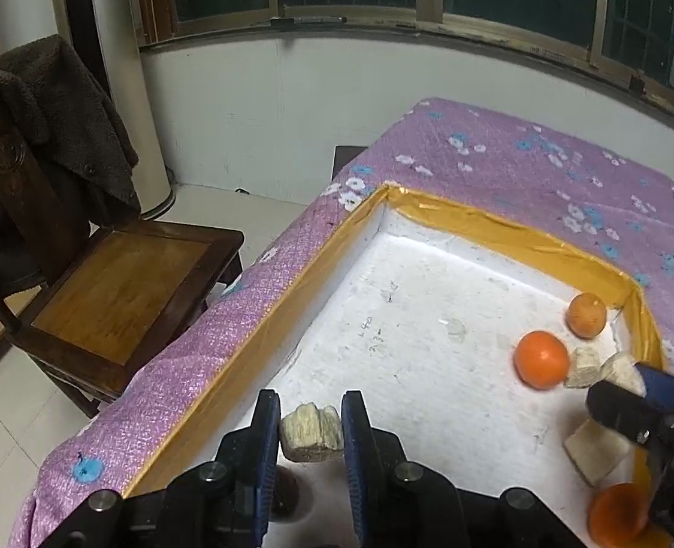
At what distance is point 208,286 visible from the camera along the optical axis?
2.168 ft

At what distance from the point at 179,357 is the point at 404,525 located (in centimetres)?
16.5

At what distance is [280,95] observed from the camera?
1393mm

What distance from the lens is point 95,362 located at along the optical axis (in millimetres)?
509

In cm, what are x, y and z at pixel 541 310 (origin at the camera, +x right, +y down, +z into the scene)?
(14.7, 2.3, 23.5)

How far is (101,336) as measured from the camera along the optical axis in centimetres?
55.1

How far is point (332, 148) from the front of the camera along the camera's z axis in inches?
58.09

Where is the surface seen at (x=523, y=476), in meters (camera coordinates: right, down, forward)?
(0.097, 0.099, 0.149)

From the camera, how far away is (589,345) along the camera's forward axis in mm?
213

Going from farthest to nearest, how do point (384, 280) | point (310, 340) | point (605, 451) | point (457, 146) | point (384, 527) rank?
point (457, 146)
point (384, 280)
point (310, 340)
point (605, 451)
point (384, 527)

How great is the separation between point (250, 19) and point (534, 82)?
113.2cm

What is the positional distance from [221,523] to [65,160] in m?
0.843

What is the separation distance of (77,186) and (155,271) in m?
0.307

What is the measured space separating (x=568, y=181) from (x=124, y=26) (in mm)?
1724

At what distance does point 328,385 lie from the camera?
0.186 metres

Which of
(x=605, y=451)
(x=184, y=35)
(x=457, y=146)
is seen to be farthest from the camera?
(x=184, y=35)

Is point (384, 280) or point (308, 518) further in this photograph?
point (384, 280)

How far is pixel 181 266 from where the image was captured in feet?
2.269

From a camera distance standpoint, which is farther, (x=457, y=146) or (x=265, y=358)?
(x=457, y=146)

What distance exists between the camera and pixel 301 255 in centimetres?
24.9

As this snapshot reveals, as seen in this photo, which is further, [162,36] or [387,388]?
[162,36]

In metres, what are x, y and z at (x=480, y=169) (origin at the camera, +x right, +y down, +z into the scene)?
(0.173, -0.126, 0.408)

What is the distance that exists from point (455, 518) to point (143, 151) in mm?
1857
